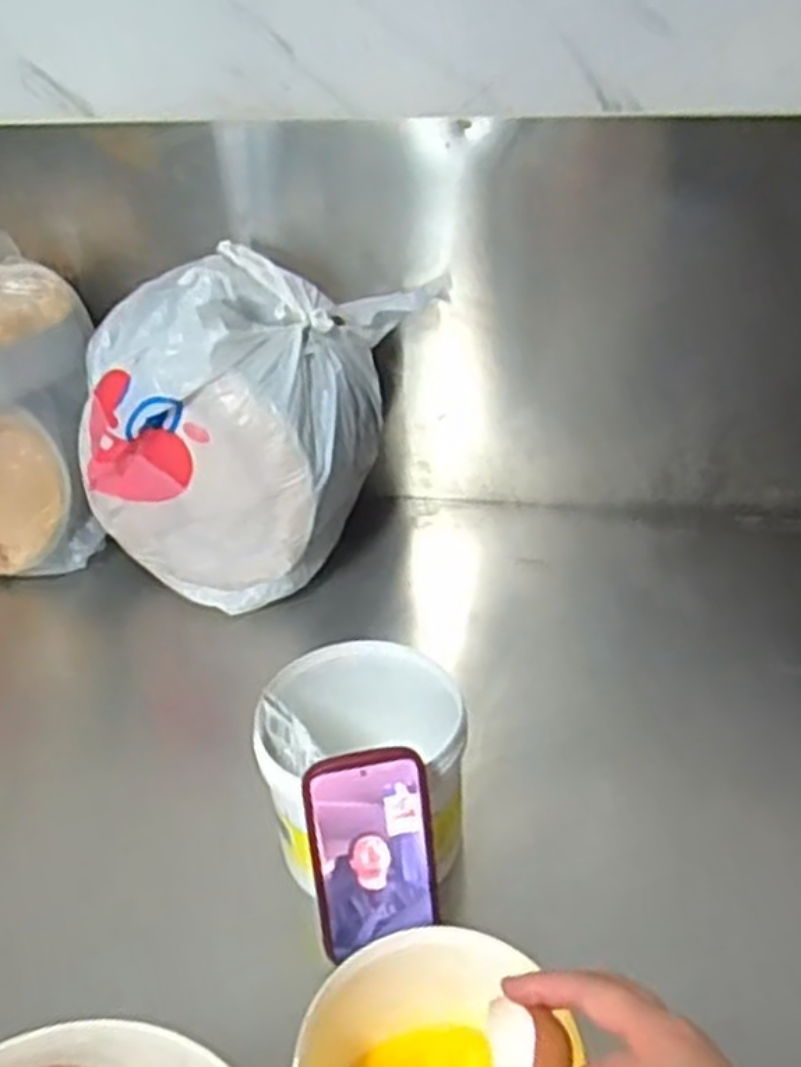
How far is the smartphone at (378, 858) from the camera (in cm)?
67.1
